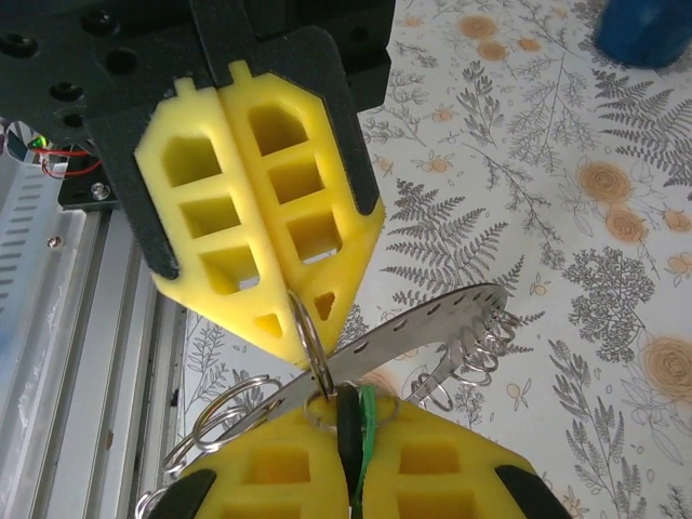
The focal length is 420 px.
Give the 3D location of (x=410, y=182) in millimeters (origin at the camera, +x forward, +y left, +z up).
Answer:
(335, -48, 61)

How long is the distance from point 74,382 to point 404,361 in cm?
21.0

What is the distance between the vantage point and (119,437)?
0.250 m

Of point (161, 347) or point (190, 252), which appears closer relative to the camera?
point (190, 252)

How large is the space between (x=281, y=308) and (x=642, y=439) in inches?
10.05

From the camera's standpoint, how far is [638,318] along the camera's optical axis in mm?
275

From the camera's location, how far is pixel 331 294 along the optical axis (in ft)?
0.308

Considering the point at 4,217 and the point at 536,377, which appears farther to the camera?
the point at 4,217

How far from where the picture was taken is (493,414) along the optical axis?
24.9cm

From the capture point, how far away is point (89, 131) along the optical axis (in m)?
0.081

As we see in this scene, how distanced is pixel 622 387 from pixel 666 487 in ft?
0.175

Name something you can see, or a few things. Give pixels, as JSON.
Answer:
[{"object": "flat perforated metal disc", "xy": [433, 324]}, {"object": "keyring", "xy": [309, 337]}]

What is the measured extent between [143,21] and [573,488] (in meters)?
0.280

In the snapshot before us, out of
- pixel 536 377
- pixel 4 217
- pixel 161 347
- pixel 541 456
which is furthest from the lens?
pixel 4 217

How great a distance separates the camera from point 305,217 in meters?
0.089

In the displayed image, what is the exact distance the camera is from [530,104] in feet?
1.228

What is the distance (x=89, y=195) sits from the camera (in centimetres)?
32.5

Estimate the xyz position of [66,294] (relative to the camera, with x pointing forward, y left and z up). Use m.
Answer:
(0.293, 0.199, -0.025)
